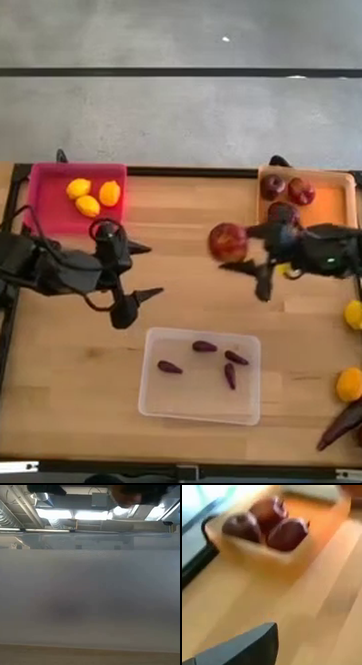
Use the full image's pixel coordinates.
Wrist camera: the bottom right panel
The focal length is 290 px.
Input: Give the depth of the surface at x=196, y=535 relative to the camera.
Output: 226.1 centimetres
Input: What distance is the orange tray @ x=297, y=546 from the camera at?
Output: 47.9 centimetres
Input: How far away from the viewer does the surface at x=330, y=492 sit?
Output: 65.2 centimetres
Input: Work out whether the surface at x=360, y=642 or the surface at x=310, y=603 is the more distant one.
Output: the surface at x=310, y=603
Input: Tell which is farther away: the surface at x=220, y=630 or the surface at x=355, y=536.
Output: the surface at x=355, y=536
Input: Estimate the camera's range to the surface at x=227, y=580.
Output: 55.5 centimetres
